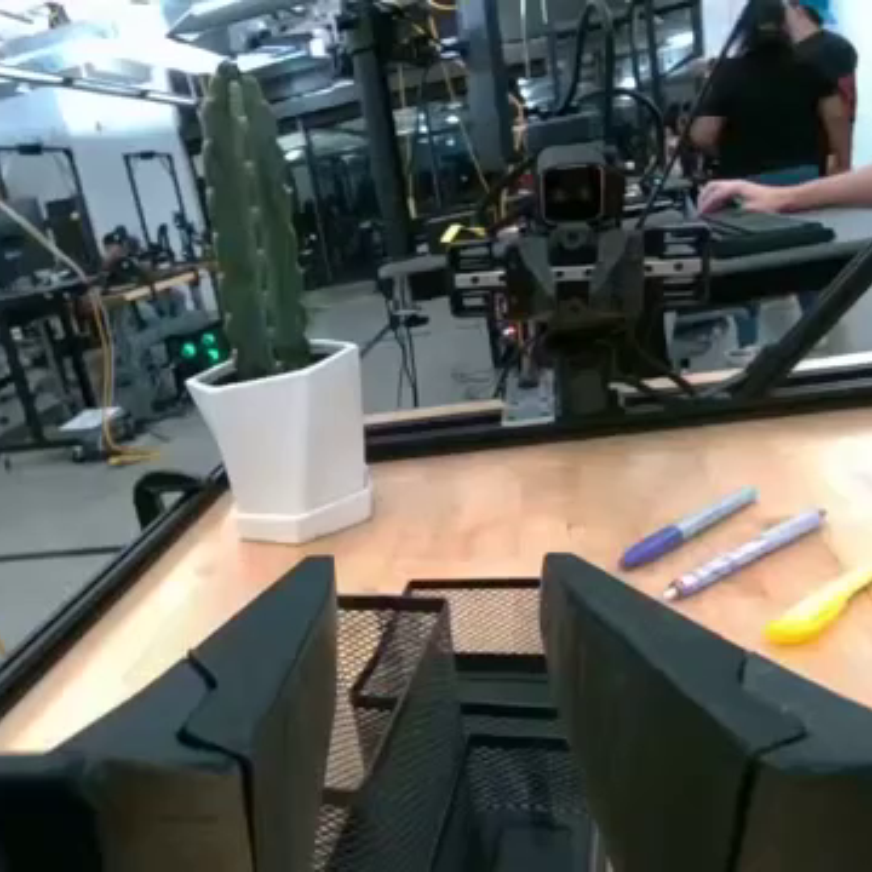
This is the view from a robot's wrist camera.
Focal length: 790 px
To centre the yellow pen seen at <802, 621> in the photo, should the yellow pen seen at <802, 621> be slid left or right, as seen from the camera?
left
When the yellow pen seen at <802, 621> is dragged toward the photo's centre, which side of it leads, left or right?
left
